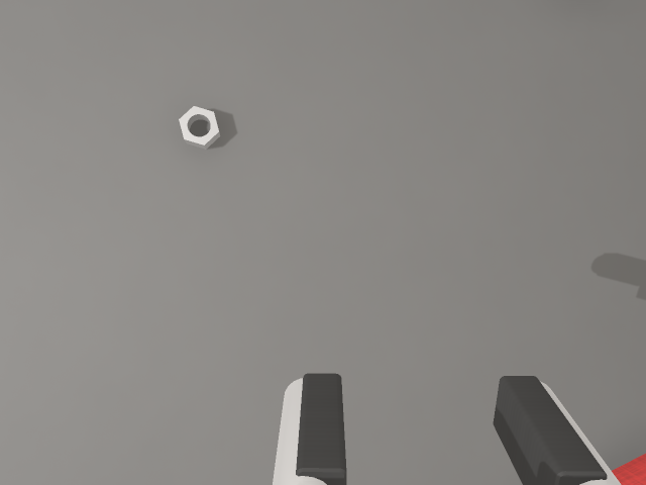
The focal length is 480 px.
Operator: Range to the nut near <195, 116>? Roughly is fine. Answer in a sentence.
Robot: The camera is 35 cm from the nut near <195, 116>.
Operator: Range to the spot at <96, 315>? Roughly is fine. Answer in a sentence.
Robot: The camera is 35 cm from the spot at <96, 315>.
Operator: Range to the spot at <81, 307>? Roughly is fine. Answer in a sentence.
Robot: The camera is 34 cm from the spot at <81, 307>.
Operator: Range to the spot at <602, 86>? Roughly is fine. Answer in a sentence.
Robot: The camera is 41 cm from the spot at <602, 86>.
